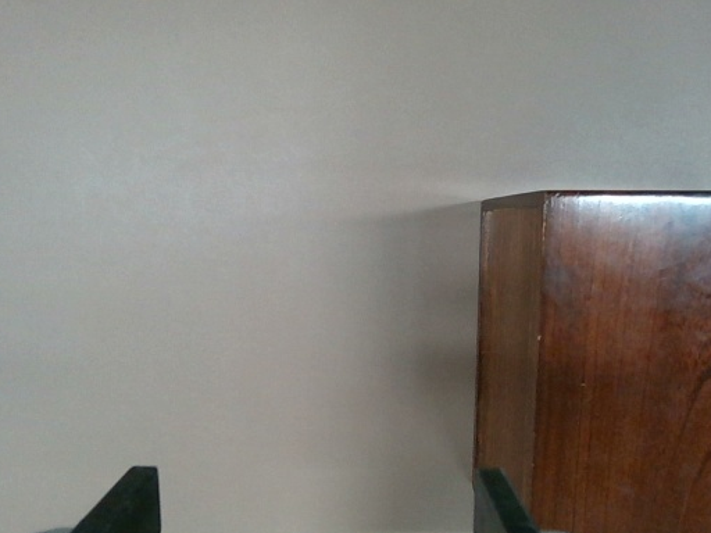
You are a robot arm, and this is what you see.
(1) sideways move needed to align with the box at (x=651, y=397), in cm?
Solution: Estimate: 25.0 cm to the right.
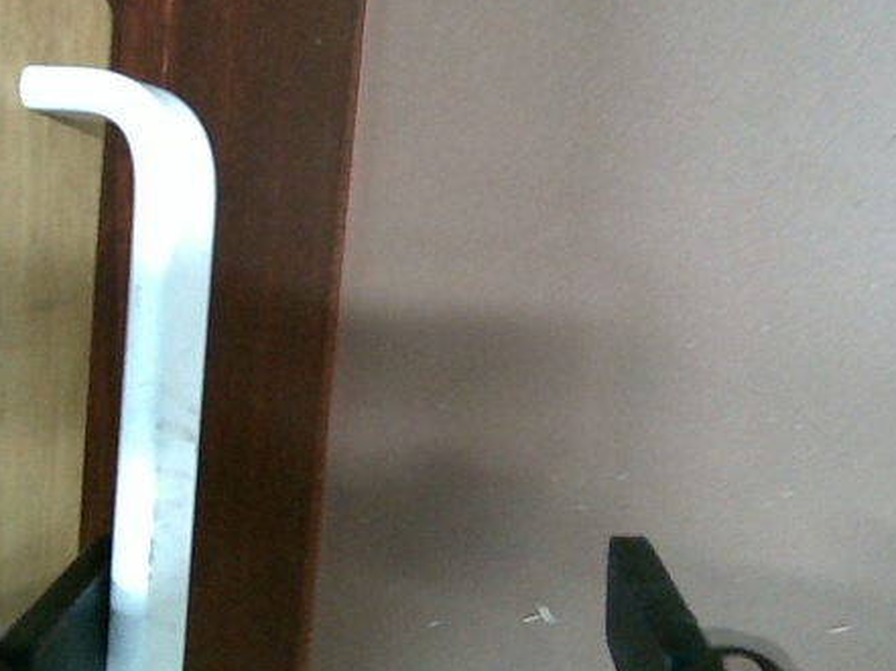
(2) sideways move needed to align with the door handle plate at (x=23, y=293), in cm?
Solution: Estimate: 6.2 cm to the left.
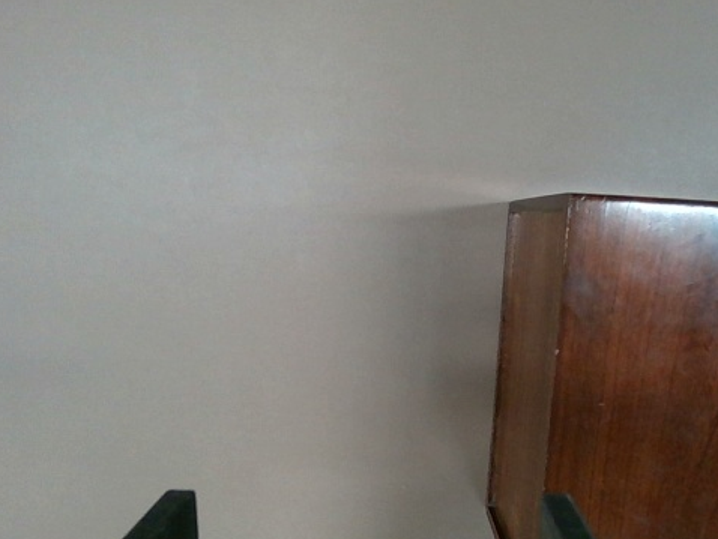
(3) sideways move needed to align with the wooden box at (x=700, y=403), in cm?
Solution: Estimate: 23.0 cm to the right.
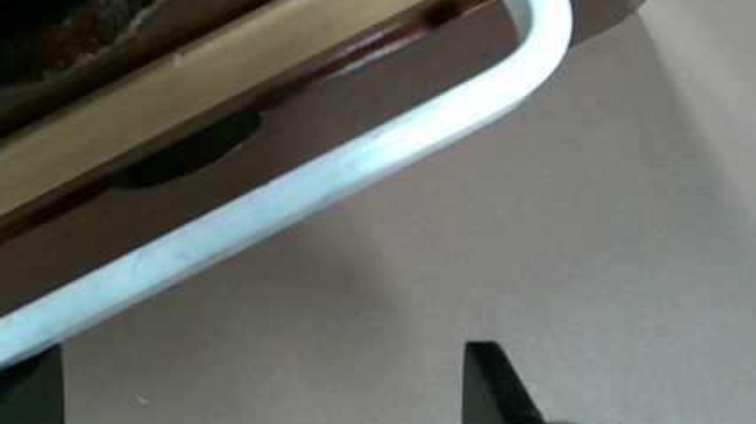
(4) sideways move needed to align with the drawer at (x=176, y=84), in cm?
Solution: Estimate: 1.3 cm to the left.
